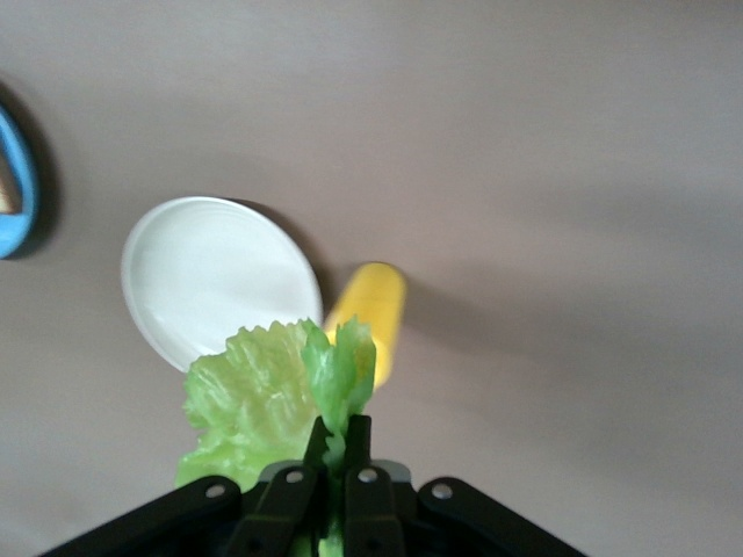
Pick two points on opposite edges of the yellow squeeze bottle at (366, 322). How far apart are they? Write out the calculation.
Actual span ≈ 5.4 cm
Endpoints: (329, 315), (398, 329)
Span in the image = √((398 − 329)² + (329 − 315)²) = 70 px
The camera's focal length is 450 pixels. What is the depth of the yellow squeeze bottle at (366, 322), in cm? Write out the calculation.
Distance from the camera = focal length × actual span ÷ span in the image = 450 × 5.4 ÷ 70 = 34.7 cm
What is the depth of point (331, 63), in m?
0.354
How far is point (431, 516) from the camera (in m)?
0.104
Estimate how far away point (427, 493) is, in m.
0.109
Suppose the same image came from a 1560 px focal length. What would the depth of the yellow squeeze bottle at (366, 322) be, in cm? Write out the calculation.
Distance from the camera = focal length × actual span ÷ span in the image = 1560 × 5.4 ÷ 70 = 120.3 cm
